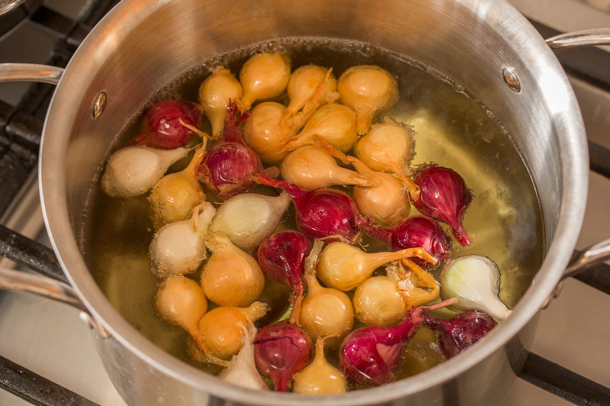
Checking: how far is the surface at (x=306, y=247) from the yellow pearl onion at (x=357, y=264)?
0.9 inches
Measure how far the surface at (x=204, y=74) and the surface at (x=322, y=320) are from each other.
5.9 inches
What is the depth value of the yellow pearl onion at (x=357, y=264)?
14.0 inches
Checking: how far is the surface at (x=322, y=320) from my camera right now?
13.7 inches
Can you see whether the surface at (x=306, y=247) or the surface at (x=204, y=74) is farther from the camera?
The surface at (x=204, y=74)
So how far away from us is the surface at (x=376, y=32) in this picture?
16.7 inches
